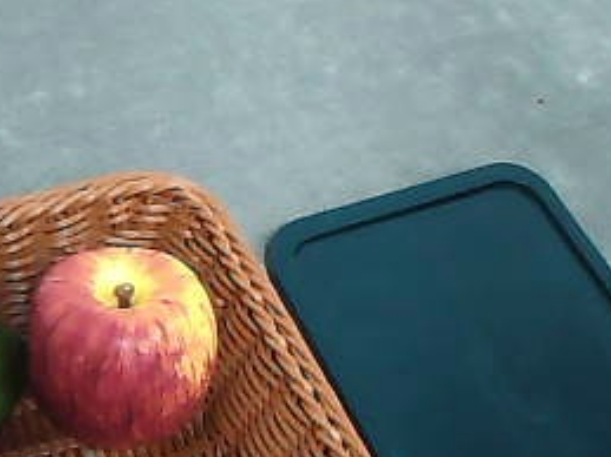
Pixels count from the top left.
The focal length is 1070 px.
* **gripper opening for the red-yellow apple near column 123, row 321:** 6.7 cm
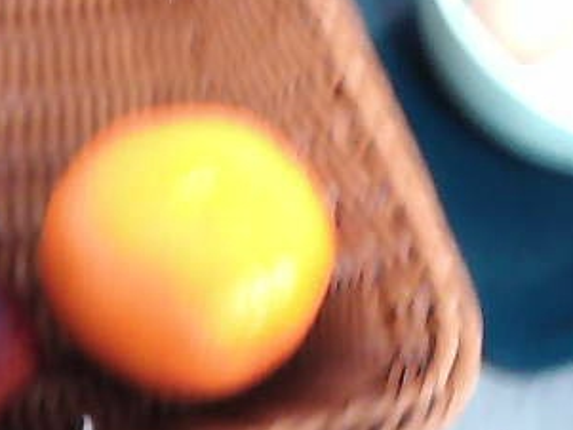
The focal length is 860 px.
* **gripper opening for the orange:** 7.4 cm
